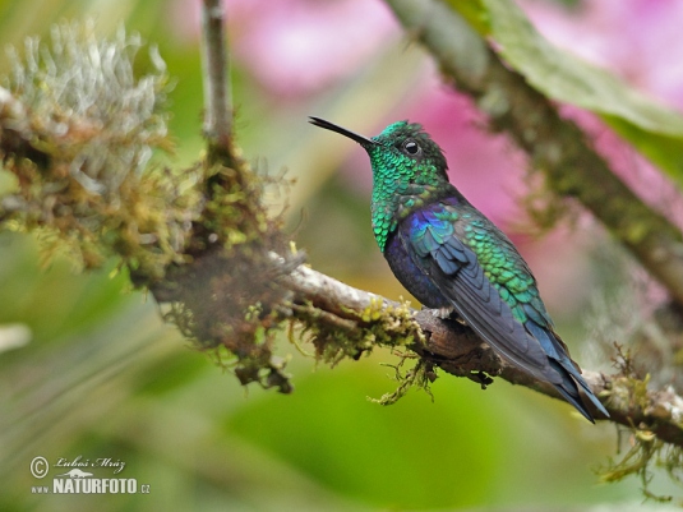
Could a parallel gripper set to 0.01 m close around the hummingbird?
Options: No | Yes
No
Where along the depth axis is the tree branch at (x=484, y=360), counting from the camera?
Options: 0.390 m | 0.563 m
0.390 m
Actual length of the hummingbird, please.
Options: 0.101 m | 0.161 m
0.101 m
